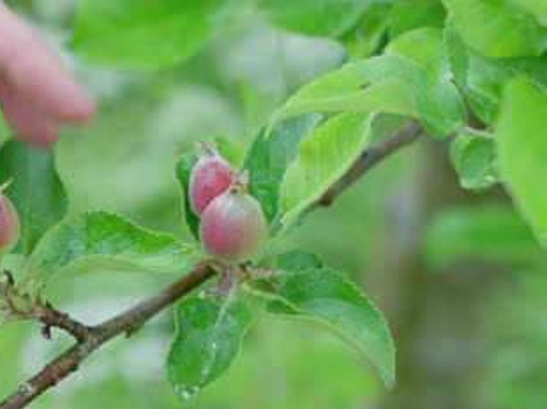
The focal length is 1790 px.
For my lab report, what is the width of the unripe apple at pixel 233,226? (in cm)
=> 1.6 centimetres
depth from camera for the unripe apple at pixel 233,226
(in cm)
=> 42.4 centimetres
